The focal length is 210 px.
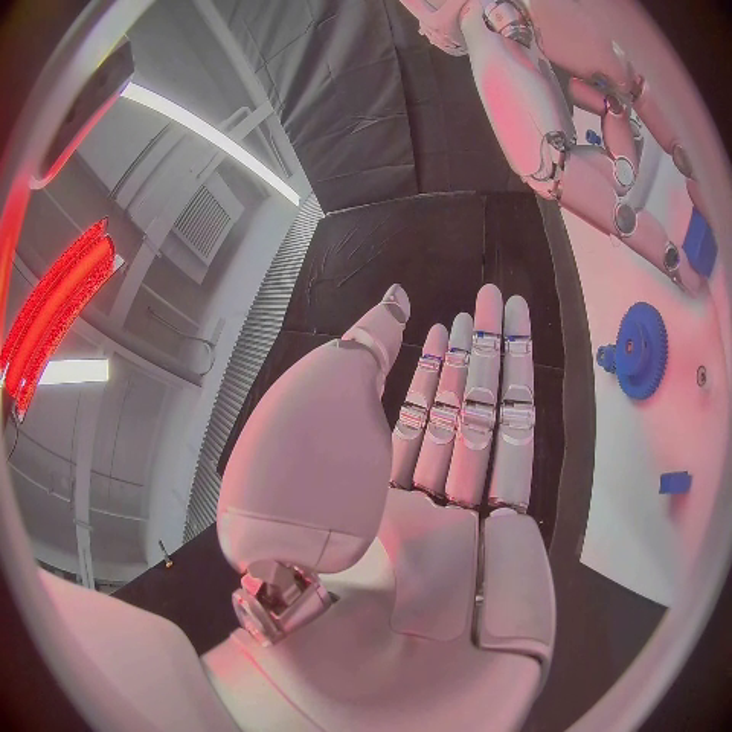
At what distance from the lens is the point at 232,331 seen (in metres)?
1.498

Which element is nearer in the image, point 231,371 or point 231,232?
point 231,371

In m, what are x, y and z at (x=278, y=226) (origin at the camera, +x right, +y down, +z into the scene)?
(-0.940, -1.155, 1.805)

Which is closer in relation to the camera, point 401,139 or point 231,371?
point 401,139

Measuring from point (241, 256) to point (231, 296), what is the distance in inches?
16.36

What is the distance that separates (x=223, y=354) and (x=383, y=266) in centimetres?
138.1

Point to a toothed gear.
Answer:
(639,349)

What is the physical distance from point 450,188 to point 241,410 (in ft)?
5.398

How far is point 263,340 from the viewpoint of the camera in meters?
1.245

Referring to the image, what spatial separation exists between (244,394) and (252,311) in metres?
0.560

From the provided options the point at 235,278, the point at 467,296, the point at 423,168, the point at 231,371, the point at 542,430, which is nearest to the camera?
the point at 542,430

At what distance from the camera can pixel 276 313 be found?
4.180ft

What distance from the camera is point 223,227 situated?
1.713 m

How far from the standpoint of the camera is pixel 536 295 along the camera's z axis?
67.7 centimetres

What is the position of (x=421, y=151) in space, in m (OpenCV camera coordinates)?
(0.301, -1.025, 0.954)

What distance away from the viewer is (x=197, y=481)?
1.098m

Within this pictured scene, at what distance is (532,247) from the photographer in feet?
2.437

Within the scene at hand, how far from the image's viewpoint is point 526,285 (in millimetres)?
703
